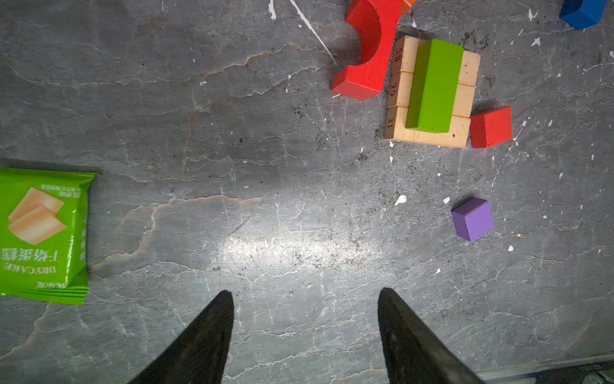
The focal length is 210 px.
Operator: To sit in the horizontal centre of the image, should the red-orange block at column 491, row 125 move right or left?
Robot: left
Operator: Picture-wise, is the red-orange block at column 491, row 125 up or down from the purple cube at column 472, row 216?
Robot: up
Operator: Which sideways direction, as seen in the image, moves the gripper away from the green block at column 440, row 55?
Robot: left
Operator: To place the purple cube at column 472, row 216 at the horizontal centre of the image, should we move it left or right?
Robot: left
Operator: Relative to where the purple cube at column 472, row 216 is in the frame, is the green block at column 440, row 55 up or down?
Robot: up
